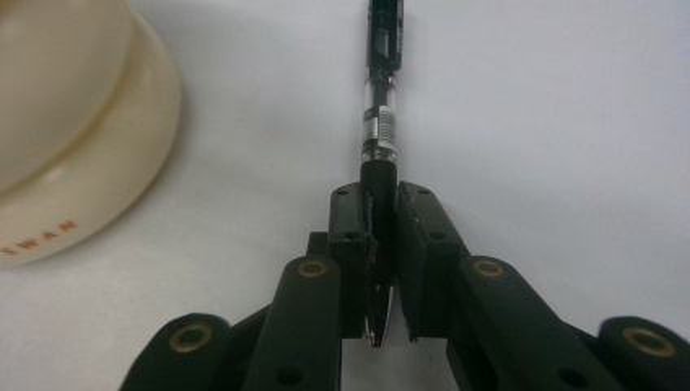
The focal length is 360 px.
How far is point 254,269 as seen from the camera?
112 mm

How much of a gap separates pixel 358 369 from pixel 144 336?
6.4 centimetres

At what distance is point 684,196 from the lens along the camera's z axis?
12.2 cm

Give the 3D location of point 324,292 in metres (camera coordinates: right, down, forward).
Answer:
(-0.004, 0.018, 0.066)

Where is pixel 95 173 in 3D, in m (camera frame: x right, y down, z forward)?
(-0.066, -0.006, 0.093)

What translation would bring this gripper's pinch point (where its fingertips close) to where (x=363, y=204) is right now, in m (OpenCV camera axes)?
(-0.004, -0.004, -0.020)

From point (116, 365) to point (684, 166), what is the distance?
0.198 m

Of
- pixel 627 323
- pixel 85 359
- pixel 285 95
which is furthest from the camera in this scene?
pixel 285 95

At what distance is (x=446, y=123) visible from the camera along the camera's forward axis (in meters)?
0.134

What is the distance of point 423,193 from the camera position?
93 mm

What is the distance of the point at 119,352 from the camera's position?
10.2 centimetres

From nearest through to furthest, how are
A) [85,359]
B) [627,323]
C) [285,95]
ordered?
[627,323], [85,359], [285,95]

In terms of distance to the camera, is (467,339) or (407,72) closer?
(467,339)

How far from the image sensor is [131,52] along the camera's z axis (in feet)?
0.317

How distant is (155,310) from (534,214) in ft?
0.413

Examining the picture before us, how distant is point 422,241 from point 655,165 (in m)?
0.109

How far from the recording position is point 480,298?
0.211 ft

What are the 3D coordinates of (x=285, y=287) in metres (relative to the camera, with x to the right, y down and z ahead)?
(-0.011, 0.018, 0.067)

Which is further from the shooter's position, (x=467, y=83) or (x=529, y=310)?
(x=467, y=83)

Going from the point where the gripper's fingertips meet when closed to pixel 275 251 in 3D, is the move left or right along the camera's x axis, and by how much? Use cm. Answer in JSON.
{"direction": "left", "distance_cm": 3.1}

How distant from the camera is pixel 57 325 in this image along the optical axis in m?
0.105

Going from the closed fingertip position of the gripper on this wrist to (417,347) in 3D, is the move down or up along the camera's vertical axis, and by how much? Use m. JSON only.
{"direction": "down", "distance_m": 0.035}

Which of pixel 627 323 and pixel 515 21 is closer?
pixel 627 323

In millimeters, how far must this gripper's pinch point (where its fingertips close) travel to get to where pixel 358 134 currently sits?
35

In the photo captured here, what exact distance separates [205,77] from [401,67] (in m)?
0.080

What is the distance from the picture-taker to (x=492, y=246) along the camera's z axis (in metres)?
0.115
